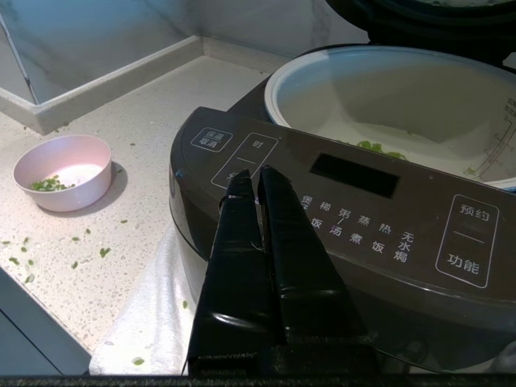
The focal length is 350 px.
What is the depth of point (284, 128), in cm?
20.7
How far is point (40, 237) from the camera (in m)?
0.405
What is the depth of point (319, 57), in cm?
35.6
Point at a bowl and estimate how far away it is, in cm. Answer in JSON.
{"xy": [65, 161], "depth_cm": 48.8}
